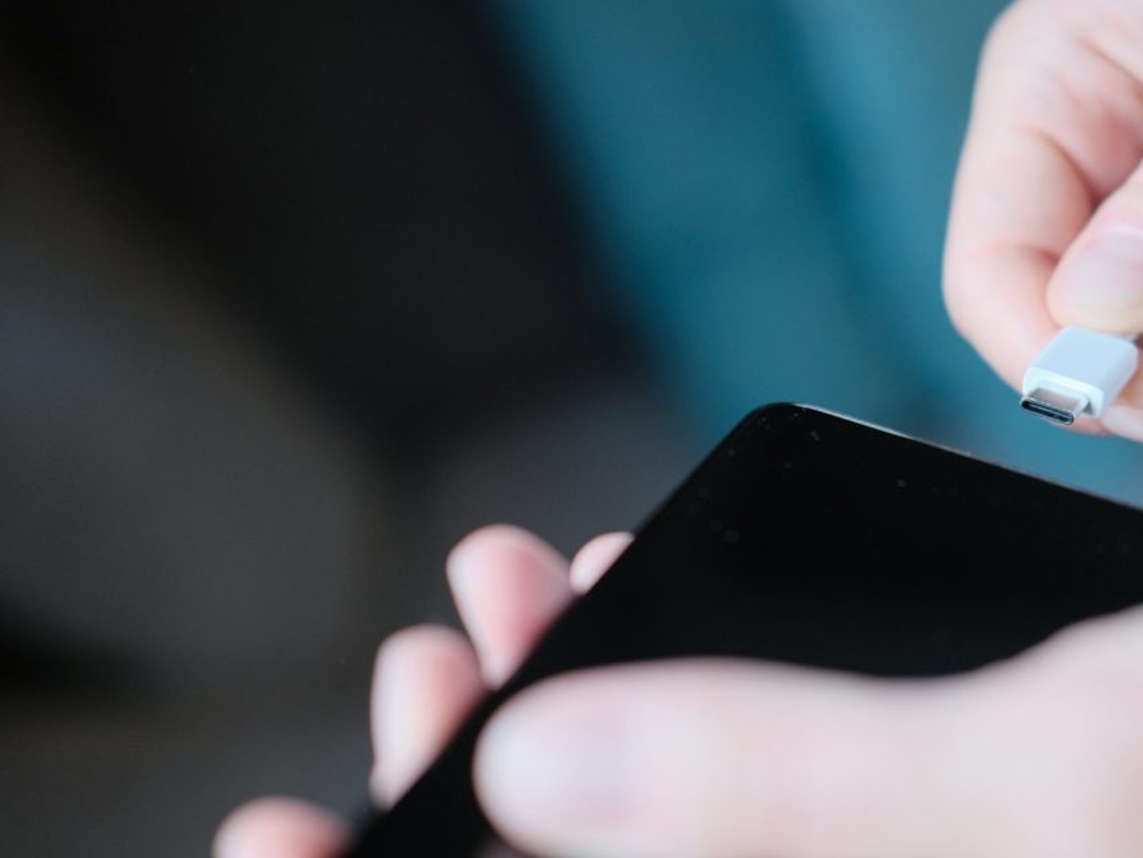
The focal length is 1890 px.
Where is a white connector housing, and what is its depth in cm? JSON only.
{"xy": [1078, 376], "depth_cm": 26.0}
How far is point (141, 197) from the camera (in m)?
0.327
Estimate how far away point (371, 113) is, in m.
0.377
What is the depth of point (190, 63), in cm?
33.8
